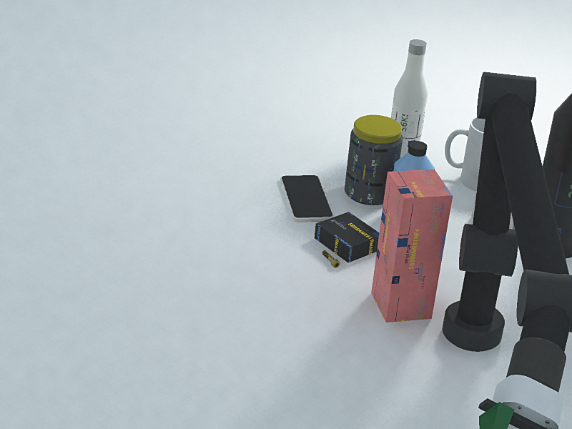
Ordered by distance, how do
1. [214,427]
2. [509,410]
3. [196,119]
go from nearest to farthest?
[509,410], [214,427], [196,119]

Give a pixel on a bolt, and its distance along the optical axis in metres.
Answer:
[331, 259], 1.786 metres

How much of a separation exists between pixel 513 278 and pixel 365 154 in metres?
0.321

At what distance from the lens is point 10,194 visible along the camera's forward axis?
190.2 centimetres

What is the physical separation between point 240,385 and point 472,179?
0.689 meters

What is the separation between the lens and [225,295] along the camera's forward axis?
1.700 metres

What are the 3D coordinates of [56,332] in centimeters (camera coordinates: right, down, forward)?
(-32.1, 16.4, 159.7)

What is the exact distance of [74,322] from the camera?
1.618 meters

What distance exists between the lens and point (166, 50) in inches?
96.40

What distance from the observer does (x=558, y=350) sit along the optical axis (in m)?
1.252

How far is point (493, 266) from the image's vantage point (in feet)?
5.114

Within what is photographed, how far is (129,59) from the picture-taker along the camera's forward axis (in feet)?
7.854

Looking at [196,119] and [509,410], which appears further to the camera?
[196,119]

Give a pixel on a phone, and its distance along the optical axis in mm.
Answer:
[306, 198], 1943 mm

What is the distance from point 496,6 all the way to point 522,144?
1425 mm

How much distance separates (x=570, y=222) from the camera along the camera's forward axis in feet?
5.963

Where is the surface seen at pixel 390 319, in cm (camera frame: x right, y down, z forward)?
(15.3, 15.4, 167.0)

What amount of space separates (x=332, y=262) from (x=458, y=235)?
9.62 inches

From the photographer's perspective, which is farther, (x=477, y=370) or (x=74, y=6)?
(x=74, y=6)
